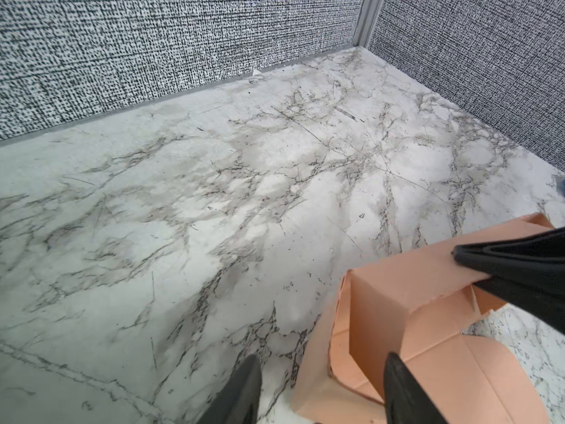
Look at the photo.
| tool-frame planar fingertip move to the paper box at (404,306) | 2.9 centimetres to the right / 2.7 centimetres up |
